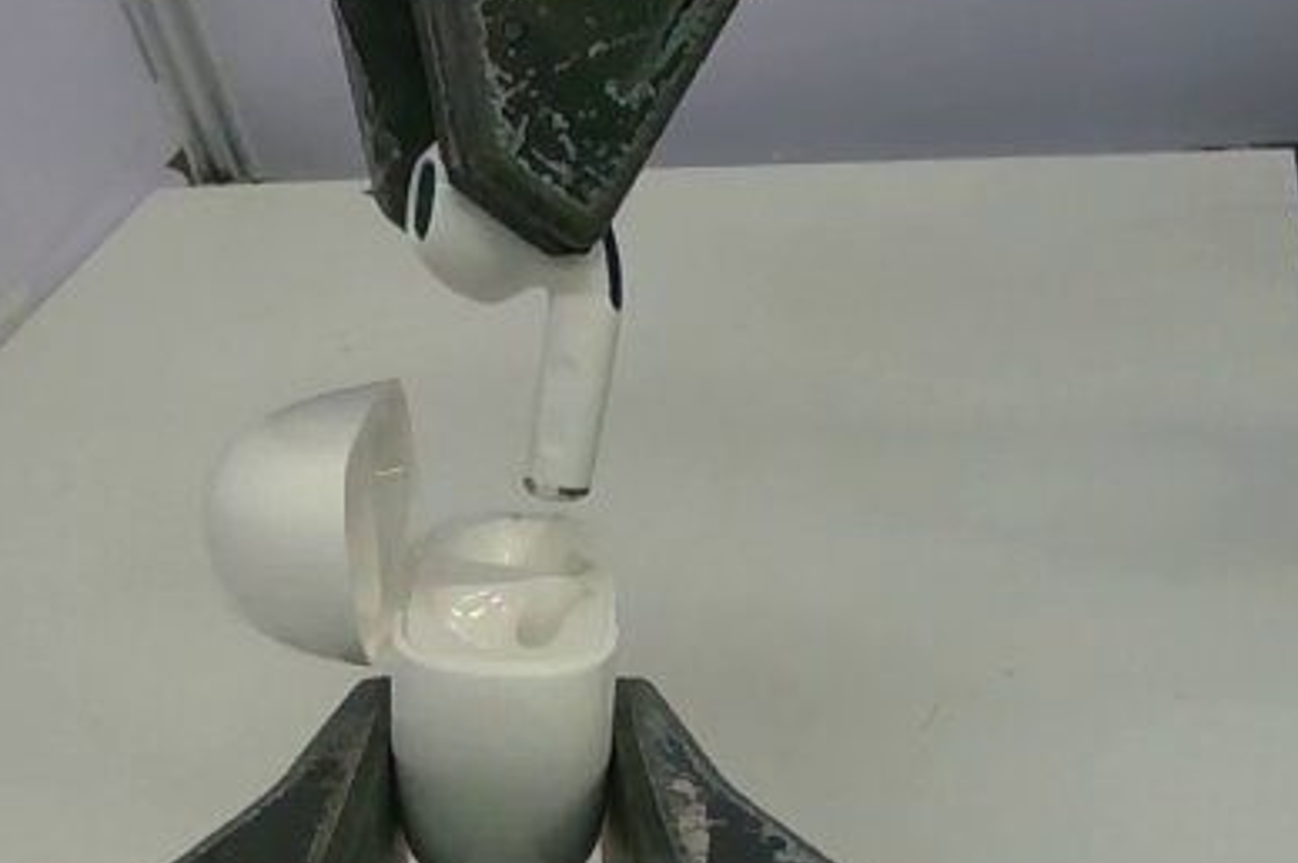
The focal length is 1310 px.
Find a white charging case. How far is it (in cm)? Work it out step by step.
Position in the image: (486, 620)
Endpoints: (295, 405), (599, 825)
Apparent size = sqrt((599 - 295)^2 + (825 - 405)^2) = 518 px
Real size ≈ 4.7 cm
Distance = focal length * real size / apparent size = 1310 * 4.7 / 518 = 11.9 cm
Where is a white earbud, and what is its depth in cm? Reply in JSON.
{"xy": [480, 255], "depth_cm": 10.8}
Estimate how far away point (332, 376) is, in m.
0.684
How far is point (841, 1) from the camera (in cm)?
74.2
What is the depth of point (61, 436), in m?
0.700
